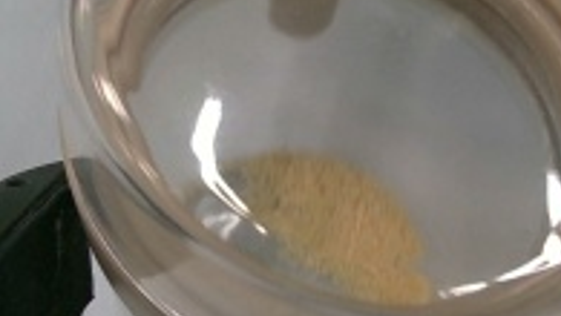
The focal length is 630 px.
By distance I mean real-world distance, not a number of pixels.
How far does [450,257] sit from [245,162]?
59 millimetres

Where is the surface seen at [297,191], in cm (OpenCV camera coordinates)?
(0.5, 0.9, 16.8)

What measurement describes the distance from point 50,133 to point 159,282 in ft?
0.359

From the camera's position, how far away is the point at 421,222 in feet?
0.543

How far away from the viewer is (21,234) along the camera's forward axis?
7.7cm

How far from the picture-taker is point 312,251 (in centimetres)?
16.1

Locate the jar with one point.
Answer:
[392,127]

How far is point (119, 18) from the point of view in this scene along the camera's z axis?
0.100 m

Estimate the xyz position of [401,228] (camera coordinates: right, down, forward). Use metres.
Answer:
(0.032, 0.019, 0.165)

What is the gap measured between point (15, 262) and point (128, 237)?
0.016 meters

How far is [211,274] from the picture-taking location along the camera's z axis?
0.084m

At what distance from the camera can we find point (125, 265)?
0.086m

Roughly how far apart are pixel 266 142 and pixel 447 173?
4.9cm

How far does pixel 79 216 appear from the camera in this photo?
92mm

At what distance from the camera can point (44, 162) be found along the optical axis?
17.5cm
